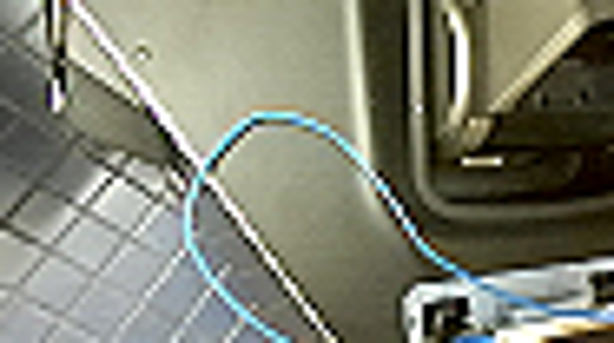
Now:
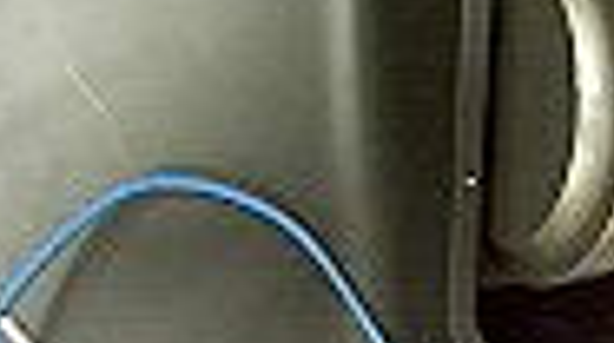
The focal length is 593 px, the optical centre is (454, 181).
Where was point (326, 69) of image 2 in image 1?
[346, 62]
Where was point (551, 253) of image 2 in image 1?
[454, 130]
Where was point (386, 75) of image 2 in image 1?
[375, 63]
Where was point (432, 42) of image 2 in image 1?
[396, 45]
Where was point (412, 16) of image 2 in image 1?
[386, 34]
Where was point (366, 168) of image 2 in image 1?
[367, 109]
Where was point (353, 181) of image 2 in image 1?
[361, 115]
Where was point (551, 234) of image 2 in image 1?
[452, 119]
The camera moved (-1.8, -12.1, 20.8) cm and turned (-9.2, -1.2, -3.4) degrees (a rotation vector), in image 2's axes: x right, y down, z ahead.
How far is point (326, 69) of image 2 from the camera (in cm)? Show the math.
Same point in image 1: (346, 62)
Lens distortion: small
Without the rotation = (346, 62) rotated by (9.2, 1.2, 3.4) degrees = (364, -47)
Shift in y = -47 - 69 = -116 px
Pixels from centre = -47 - 181 = -228 px
Depth = (focal length · move down - pixels from centre · move ahead) / shift = (593 · (-12.1) - (-228) · 20.8) / (-116) = (-7175.3 - (-4742.4)) / (-116) = -2432.9 / (-116) = 21.0 cm
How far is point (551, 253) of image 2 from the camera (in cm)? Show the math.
Same point in image 1: (454, 130)
Lens distortion: small
Without the rotation = (454, 130) rotated by (9.2, 1.2, 3.4) degrees = (473, 32)
Shift in y = 32 - 253 = -221 px
Pixels from centre = 32 - 181 = -149 px
Depth = (focal length · move down - pixels from centre · move ahead) / shift = (593 · (-12.1) - (-149) · 20.8) / (-221) = (-7175.3 - (-3099.2)) / (-221) = -4076.1 / (-221) = 18.4 cm
